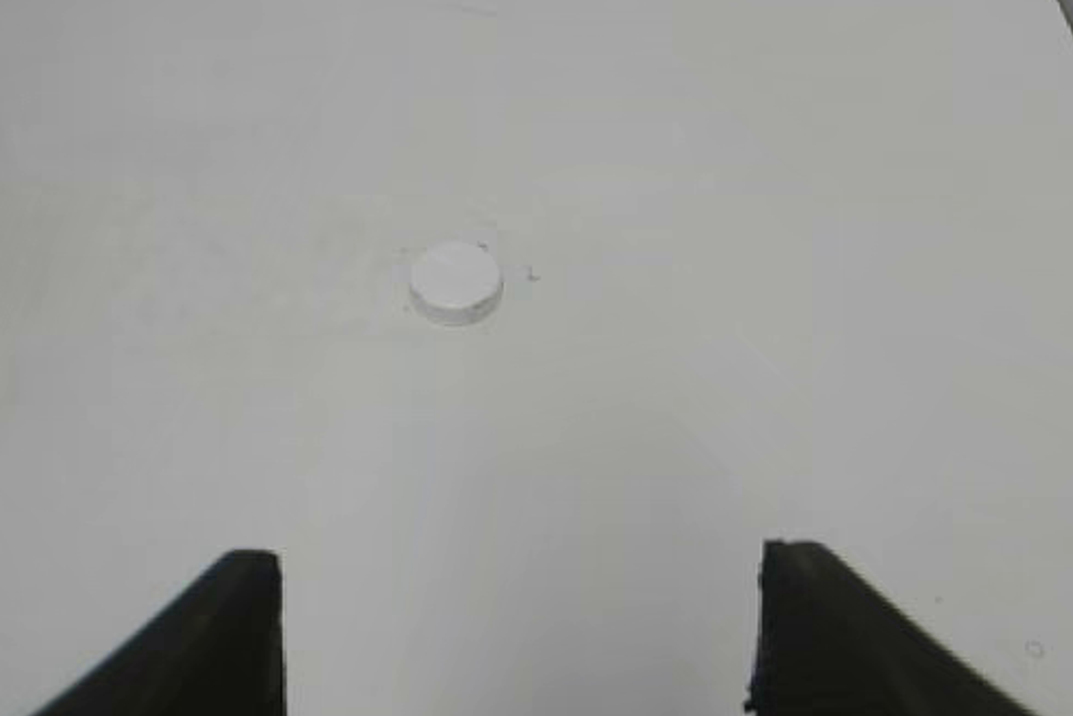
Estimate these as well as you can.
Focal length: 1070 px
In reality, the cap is 0.040 metres wide.
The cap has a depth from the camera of 0.461 metres.
